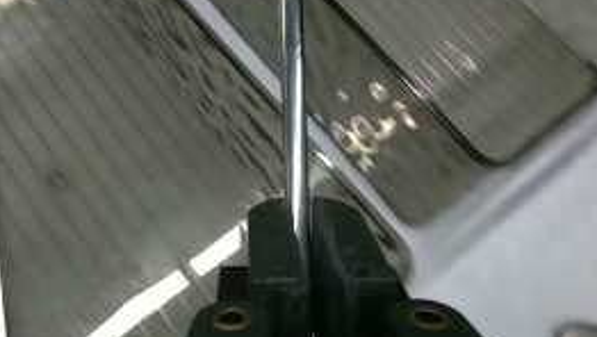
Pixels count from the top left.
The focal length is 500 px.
Judging by eye, the spot at (456, 231) is 24 cm from the camera.
Relative to the camera, the spot at (90, 256) sits at a depth of 21 cm.
Between the spot at (582, 101) and the spot at (397, 78), the object deeper in the scene is the spot at (582, 101).
From where the picture was taken, the spot at (167, 58) is about 23 cm away.
The image puts the spot at (167, 235) at a depth of 22 cm.
Judging by eye, the spot at (436, 74) is 28 cm from the camera.
From the spot at (456, 231) to the spot at (436, 74) it is 9 cm.
